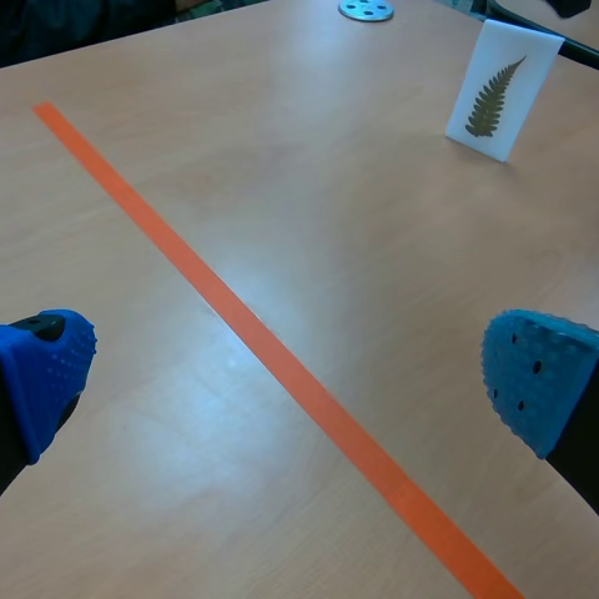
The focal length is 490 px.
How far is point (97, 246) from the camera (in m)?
0.355
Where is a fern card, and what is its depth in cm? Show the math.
Position in the image: (513, 56)
Endpoints: (467, 70), (533, 100)
Size in the image = sqrt((533 - 467)**2 + (100 - 70)**2) = 72 px
Actual size ~ 6.2 cm
Distance = focal length * actual size / size in the image = 490 * 6.2 / 72 = 42.2 cm
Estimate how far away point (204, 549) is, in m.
0.239
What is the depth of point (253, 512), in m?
0.251
